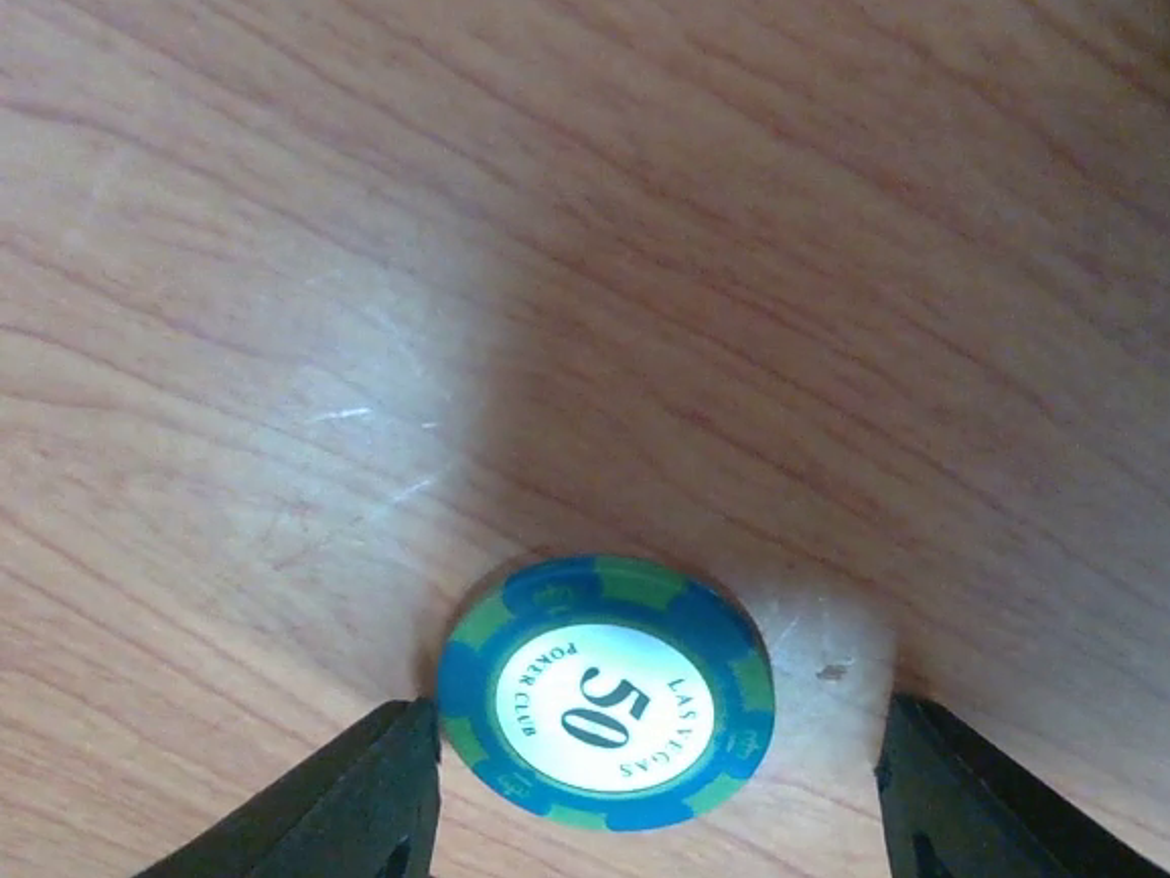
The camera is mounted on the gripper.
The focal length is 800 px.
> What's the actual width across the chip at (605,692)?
approx. 4.0 cm
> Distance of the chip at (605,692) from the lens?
approx. 9.2 cm
